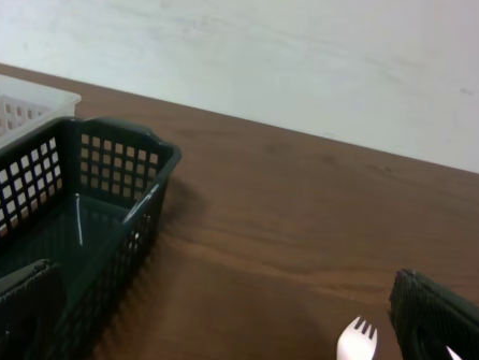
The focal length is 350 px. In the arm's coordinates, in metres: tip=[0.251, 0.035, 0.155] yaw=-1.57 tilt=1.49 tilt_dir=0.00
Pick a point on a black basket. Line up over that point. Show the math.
Black basket: at (45, 210)
Spot straight below the gripper: below the image
Offset right in the image ≈ -0.158 m
Offset up in the image ≈ 0.199 m
Image right, in the arm's axes = (cos(yaw), sin(yaw)) = (cos(-1.57), sin(-1.57)) = (0.001, -1.000)
Image up, in the arm's axes = (-sin(yaw), cos(yaw)) = (1.000, 0.001)
Move = offset right × image right + offset up × image up = -0.158 × (0.001, -1.000) + 0.199 × (1.000, 0.001) = (0.199, 0.158) m
New position = tip + move = (0.251, 0.035) + (0.199, 0.158) = (0.450, 0.193) m
Length of the move = √(0.199² + 0.158²) = 0.254 m
Lined up already (within 0.02 m)? 0.254 ≥ 0.02, so no
